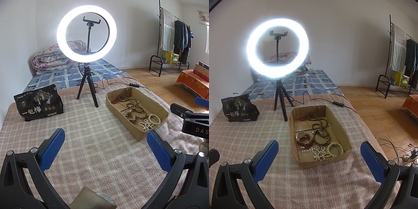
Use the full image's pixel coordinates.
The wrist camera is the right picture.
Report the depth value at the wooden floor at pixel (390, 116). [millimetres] roughly 999 millimetres
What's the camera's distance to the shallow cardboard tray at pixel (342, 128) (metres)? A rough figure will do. roughly 0.33 metres
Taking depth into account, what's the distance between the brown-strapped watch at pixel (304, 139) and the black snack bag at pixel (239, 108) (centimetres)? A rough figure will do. roughly 39 centimetres
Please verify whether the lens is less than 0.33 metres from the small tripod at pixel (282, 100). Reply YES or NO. NO
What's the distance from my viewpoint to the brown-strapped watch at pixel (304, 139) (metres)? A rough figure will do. roughly 0.36 metres
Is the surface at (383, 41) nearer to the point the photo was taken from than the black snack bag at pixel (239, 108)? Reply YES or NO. NO
